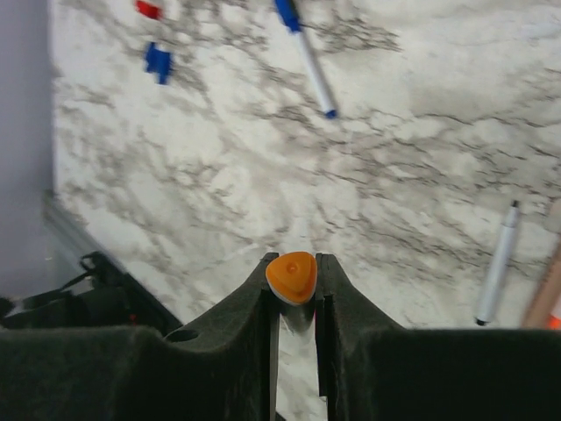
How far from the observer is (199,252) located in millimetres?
449

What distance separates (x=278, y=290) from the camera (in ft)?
0.35

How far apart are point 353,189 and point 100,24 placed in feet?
1.33

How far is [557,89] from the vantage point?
0.636 ft

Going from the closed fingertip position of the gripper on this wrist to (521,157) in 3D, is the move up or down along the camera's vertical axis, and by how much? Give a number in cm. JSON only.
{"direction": "up", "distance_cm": 5.1}

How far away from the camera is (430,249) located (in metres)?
0.26

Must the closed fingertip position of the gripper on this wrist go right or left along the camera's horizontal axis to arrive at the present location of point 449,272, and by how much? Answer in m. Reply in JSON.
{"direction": "right", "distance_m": 0.110}

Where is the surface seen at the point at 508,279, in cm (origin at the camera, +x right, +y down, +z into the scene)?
(14.6, 4.4, 22.9)

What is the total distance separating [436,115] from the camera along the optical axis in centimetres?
24.1

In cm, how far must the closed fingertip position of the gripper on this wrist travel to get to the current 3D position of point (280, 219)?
20.5

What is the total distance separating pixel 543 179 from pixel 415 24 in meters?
0.13

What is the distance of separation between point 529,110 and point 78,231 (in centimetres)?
67.4

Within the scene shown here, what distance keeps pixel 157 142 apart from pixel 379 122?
0.29 meters

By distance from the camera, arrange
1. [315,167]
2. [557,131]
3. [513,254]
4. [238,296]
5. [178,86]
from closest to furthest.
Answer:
[238,296], [557,131], [513,254], [315,167], [178,86]

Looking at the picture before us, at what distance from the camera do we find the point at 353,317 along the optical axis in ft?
0.27

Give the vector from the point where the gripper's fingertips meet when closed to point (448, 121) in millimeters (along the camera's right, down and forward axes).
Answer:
(100, -77, 88)

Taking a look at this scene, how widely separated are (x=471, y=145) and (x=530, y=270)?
8.6cm

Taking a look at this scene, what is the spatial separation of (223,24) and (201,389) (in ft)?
1.19

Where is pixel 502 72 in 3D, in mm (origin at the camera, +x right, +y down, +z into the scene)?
(130, -81, 210)

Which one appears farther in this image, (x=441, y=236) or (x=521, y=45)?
(x=441, y=236)

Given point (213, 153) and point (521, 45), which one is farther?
point (213, 153)

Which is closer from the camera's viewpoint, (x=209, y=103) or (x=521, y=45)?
(x=521, y=45)

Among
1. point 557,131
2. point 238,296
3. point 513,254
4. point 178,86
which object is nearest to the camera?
point 238,296

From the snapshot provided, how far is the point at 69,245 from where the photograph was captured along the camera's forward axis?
704mm

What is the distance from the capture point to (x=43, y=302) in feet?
1.61

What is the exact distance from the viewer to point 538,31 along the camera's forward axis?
0.639ft

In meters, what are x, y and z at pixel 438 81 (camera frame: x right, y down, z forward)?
(0.102, -0.083, 0.236)
